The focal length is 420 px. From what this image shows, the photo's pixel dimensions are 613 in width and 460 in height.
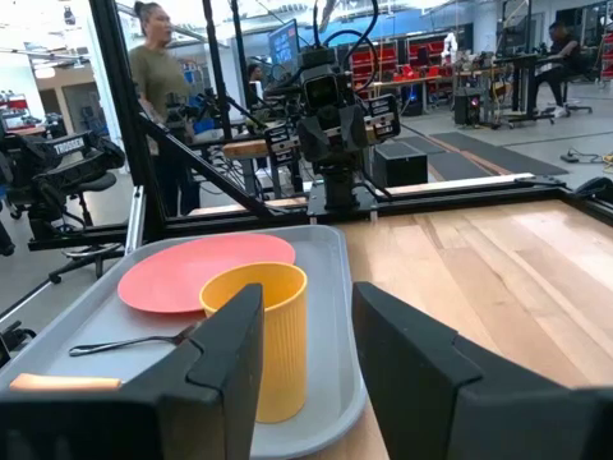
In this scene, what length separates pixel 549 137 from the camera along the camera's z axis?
4635mm

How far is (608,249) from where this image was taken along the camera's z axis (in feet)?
1.779

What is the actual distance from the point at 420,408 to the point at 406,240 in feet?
1.909

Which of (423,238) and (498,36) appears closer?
(423,238)

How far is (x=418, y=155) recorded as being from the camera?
2590 mm

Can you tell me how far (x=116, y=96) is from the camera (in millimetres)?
691

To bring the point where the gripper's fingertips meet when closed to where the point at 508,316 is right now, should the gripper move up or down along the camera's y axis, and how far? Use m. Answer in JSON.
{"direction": "down", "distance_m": 0.065}

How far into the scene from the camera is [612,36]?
4.463 meters

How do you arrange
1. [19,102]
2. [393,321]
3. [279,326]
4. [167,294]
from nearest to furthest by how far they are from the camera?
[393,321] → [279,326] → [167,294] → [19,102]

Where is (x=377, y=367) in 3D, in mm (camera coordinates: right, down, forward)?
(15, 30, 91)

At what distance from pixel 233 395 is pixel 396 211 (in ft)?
2.374

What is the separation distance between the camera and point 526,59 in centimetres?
496.3

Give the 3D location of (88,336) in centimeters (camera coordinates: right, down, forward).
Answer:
(-24.8, 12.2, 45.3)

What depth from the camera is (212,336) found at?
2.84 inches

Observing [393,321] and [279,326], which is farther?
[279,326]

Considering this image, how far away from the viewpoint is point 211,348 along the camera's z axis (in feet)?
0.224

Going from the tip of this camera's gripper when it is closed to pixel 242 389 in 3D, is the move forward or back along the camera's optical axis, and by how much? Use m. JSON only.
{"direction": "back", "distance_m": 0.039}

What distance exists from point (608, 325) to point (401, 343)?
1.321ft

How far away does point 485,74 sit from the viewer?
5140mm

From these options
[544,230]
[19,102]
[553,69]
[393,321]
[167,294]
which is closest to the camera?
[393,321]

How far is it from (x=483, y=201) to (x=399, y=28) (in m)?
4.926

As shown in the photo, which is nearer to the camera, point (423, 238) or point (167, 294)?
point (167, 294)

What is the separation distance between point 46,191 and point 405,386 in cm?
84.9

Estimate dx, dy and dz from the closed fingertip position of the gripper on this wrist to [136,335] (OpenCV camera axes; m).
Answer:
(-0.192, 0.098, 0.336)

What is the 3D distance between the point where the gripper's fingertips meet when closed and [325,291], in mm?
400

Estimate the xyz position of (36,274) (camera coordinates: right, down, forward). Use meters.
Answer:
(-1.804, 0.294, 2.622)

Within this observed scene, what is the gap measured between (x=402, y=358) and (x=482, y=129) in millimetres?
5769
